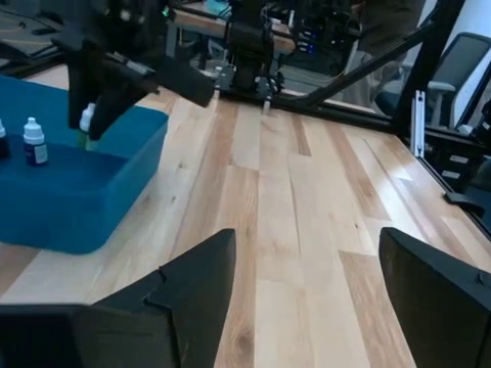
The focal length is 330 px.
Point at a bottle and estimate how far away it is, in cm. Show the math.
Position in the image: (34, 136)
Edge pixels: (30, 117), (38, 165)
Size in pixels = √((38 − 30)² + (165 − 117)²) = 49 px
Real size ≈ 5.0 cm
Distance = focal length × real size ÷ size in pixels = 330 × 5.0 ÷ 49 = 33.7 cm
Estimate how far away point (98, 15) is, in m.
0.267
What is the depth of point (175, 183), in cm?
39.0
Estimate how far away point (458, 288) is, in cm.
6.6
